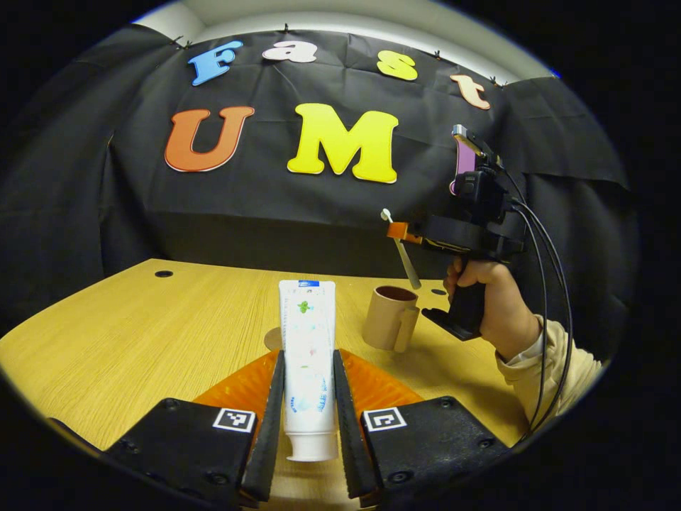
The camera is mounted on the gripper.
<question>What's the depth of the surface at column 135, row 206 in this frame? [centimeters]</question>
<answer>47.4</answer>
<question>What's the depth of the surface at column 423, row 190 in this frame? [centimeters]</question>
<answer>69.6</answer>
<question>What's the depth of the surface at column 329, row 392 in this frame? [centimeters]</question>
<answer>11.3</answer>
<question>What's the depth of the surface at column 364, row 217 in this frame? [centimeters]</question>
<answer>68.8</answer>
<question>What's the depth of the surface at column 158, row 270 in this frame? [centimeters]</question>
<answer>47.6</answer>
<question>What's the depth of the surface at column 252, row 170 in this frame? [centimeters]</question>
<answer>58.0</answer>
